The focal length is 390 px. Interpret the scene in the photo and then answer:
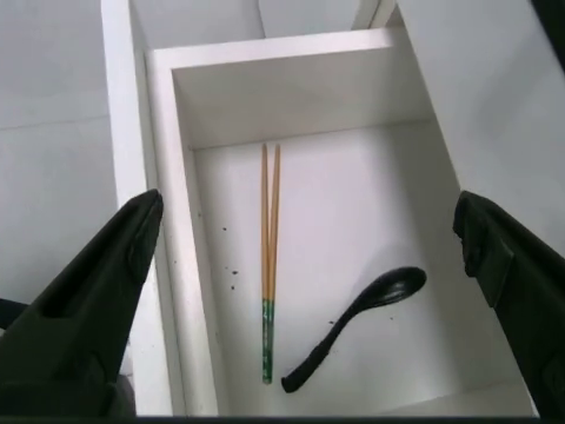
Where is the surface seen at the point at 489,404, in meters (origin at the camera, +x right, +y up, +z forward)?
(0.178, -0.166, 0.326)

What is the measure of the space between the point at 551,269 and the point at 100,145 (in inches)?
33.08

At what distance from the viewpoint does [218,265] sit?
37.5 cm

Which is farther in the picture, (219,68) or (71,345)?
(219,68)

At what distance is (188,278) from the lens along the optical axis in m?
0.237

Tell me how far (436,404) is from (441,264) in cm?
13.1

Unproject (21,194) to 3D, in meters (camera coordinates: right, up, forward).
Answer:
(-0.517, 0.034, 0.750)

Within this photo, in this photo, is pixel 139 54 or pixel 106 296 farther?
pixel 139 54

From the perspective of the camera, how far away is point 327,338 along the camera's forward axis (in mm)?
359

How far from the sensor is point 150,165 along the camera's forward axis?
0.758ft

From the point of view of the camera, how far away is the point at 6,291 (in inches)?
27.55

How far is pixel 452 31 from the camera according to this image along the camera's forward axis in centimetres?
21.5

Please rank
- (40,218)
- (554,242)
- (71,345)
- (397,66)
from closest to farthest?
(71,345) → (554,242) → (397,66) → (40,218)

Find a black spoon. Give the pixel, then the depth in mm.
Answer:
[390, 286], 371 mm

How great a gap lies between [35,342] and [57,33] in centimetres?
100.5

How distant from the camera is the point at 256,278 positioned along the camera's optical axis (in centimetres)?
37.3

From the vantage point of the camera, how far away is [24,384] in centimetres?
6.2

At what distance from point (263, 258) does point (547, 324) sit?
30.7cm
